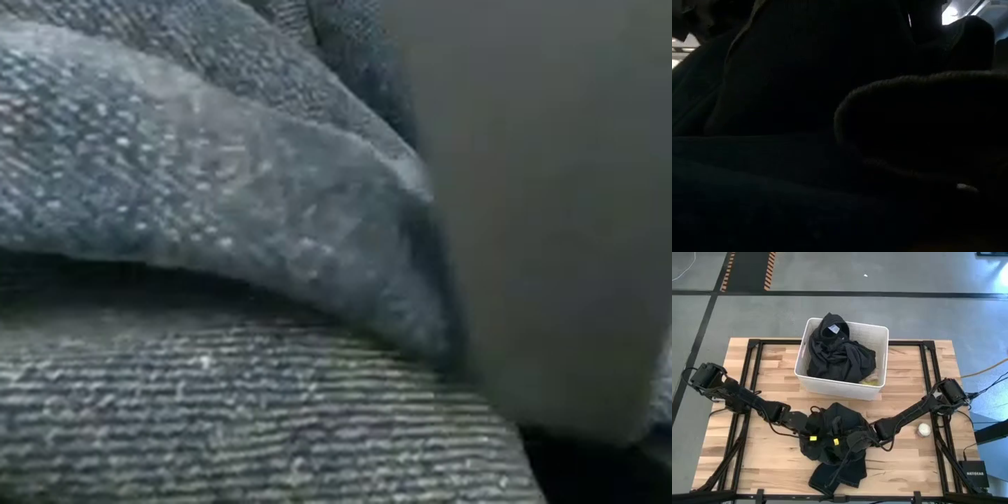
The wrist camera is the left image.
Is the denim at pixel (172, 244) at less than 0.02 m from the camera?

nope

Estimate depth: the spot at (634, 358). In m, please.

The spot at (634, 358) sits about 0.069 m away.

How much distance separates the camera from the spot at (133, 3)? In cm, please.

Somewhere near 6.5 cm.

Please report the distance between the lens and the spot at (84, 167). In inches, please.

That's 2.2 in.

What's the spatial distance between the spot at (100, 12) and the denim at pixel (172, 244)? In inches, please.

Roughly 1.0 in in a straight line.

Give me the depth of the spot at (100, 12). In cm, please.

It's about 6.4 cm away.

